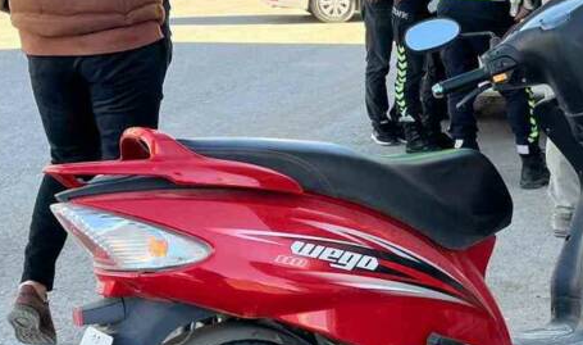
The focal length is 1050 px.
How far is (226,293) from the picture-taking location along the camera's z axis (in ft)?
7.76

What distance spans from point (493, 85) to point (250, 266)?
0.95m

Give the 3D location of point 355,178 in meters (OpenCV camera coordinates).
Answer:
(0.15, 0.02, 2.51)

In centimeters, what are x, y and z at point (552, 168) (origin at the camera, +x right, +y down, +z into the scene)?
(127, -2, 500)

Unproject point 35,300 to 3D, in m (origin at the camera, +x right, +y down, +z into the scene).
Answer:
(-0.92, 0.47, 3.90)

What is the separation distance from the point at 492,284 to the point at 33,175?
3167 millimetres

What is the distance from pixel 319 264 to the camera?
2390 mm

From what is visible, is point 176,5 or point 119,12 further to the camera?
point 176,5

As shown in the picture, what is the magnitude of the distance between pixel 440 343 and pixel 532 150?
3.57m

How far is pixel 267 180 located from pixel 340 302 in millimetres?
327

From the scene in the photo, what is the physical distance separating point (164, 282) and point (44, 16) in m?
1.63

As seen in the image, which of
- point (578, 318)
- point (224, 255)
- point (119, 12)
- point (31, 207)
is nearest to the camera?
point (224, 255)

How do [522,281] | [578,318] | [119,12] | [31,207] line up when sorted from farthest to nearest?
[31,207] → [522,281] → [119,12] → [578,318]

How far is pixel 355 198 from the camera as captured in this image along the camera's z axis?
98.2 inches

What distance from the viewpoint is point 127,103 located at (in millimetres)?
3771

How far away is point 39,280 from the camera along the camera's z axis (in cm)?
398

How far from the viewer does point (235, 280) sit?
2.35 meters

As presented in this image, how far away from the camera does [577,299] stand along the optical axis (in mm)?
3121

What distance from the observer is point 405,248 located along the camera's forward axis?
2.51 meters

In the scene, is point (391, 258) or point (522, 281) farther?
point (522, 281)

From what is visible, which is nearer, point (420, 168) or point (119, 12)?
point (420, 168)

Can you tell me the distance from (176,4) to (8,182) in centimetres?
1250

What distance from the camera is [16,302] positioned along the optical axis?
3911 mm
